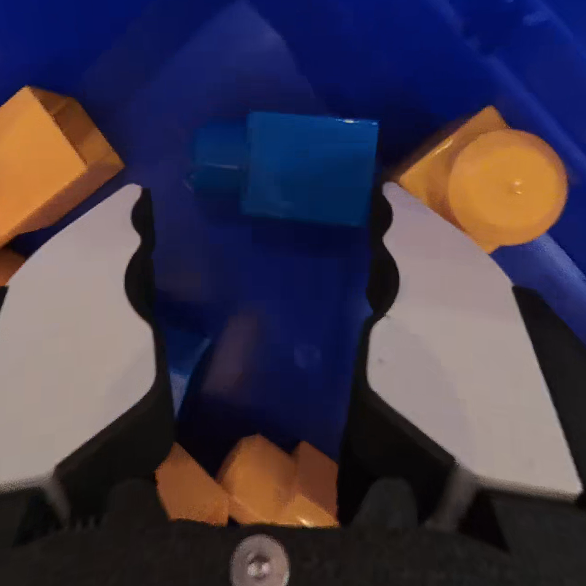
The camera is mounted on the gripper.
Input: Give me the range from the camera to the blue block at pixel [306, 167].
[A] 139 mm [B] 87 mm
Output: A
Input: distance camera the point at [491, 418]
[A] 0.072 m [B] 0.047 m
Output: A
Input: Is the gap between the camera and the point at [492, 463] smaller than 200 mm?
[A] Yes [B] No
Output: A
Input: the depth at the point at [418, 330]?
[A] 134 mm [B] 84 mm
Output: B
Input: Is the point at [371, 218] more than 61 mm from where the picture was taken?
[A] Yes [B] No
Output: A
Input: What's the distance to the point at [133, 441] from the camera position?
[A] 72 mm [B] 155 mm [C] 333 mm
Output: A
